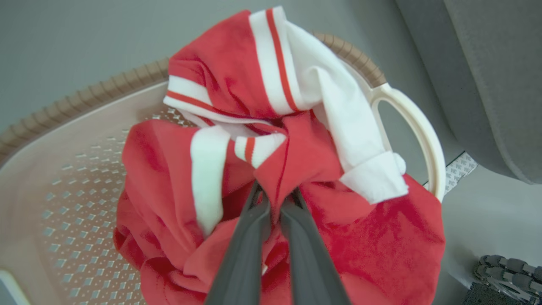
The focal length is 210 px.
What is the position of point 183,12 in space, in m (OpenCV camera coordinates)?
(-0.115, -0.199, 0.268)

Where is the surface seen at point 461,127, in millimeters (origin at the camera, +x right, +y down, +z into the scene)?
(264, -47, 275)

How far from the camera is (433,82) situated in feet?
0.919

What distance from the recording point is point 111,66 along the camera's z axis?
0.851 feet

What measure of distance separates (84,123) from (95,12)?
0.760 feet

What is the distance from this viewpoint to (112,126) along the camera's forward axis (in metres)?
0.149

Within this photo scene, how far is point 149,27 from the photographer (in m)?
0.268

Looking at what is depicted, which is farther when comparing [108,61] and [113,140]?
[108,61]

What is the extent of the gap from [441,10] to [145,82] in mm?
317

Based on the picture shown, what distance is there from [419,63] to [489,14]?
115mm

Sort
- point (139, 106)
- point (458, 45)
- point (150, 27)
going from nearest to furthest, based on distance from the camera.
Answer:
1. point (139, 106)
2. point (458, 45)
3. point (150, 27)

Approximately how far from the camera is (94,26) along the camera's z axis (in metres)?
0.255

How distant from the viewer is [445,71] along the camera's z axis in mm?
255

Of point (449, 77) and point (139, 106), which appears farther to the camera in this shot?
point (449, 77)

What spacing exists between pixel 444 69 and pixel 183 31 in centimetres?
34.6

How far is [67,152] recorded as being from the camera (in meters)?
0.143

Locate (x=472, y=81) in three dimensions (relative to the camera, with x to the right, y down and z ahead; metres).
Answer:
(0.240, -0.094, 0.232)

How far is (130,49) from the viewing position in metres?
0.266

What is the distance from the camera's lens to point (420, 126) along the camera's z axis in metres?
0.129

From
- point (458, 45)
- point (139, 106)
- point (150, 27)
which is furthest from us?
point (150, 27)

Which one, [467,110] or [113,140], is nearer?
[113,140]

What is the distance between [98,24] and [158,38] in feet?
0.250

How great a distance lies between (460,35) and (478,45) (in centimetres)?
2.2
